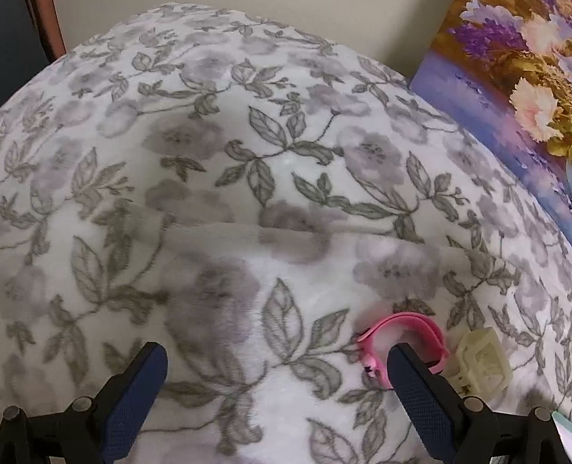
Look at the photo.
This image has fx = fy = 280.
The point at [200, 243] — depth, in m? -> It's about 0.181m away.
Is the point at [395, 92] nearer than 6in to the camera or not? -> nope
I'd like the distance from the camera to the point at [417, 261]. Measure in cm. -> It's 19.6cm away.
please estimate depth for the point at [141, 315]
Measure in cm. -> 15.8cm.
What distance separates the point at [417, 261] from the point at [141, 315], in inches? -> About 7.8in, straight-line.
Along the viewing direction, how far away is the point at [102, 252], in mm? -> I'd say 171mm.
